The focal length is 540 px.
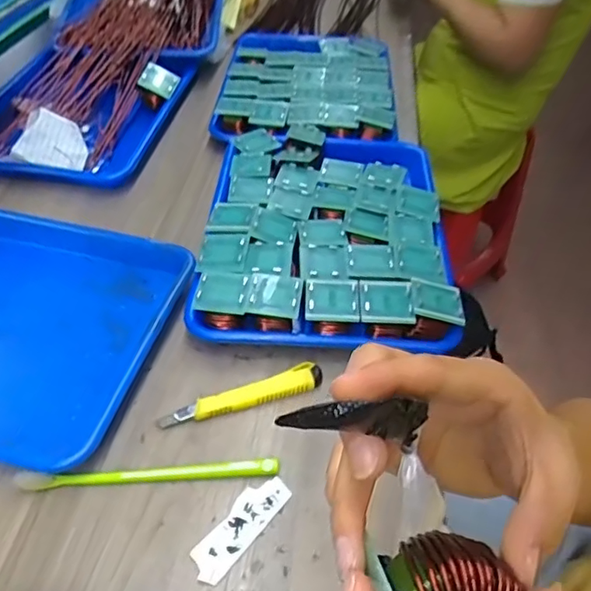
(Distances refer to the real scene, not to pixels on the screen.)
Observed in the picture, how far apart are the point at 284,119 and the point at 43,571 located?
0.571 meters

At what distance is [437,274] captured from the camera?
502 millimetres

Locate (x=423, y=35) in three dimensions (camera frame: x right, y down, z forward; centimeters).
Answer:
(32.2, -65.4, 135.9)

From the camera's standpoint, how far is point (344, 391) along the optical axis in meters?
0.154

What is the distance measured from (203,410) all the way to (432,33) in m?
1.165

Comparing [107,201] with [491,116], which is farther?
[491,116]

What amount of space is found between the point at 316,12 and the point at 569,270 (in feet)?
3.496

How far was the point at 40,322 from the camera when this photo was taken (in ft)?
1.687

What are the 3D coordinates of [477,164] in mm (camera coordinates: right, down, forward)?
(400, -289, 1190)

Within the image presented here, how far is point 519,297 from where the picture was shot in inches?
65.91

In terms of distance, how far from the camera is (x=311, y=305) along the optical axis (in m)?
0.467

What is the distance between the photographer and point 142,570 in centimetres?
36.2

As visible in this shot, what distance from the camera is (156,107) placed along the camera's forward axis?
808mm

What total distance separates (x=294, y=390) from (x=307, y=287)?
0.092 metres

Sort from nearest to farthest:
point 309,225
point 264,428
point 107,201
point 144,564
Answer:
point 144,564, point 264,428, point 309,225, point 107,201

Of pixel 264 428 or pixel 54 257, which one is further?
pixel 54 257

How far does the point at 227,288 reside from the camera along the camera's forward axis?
0.481 m

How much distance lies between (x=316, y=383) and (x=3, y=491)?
10.02 inches

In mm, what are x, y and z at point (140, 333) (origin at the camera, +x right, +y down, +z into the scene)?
(-143, 35, 496)

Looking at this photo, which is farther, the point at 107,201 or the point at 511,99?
the point at 511,99

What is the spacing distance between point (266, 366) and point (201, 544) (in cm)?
16.0

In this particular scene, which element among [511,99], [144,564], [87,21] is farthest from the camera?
[511,99]

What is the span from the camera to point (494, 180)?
1.205 meters
